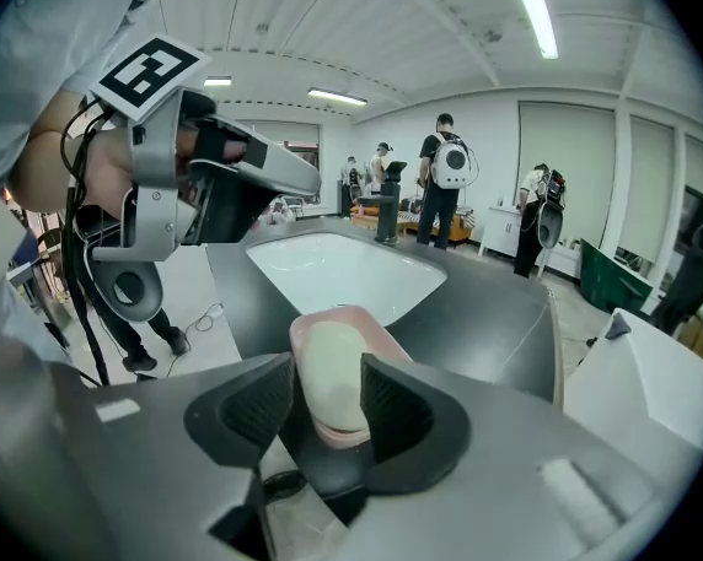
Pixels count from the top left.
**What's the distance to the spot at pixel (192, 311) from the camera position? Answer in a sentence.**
The spot at pixel (192, 311) has a depth from the camera of 1215 millimeters.

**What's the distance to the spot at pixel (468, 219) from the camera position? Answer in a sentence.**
The spot at pixel (468, 219) has a depth from the camera of 2628 millimeters.

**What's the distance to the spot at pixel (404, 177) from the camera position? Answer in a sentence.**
The spot at pixel (404, 177) has a depth from the camera of 3657 millimeters.

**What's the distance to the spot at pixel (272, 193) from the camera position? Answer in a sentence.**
The spot at pixel (272, 193) has a depth from the camera of 131 millimeters.

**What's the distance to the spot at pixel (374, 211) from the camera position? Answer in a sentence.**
The spot at pixel (374, 211) has a depth from the camera of 2613 millimeters.

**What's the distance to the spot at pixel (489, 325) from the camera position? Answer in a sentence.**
The spot at pixel (489, 325) has a depth from the camera of 208 millimeters.

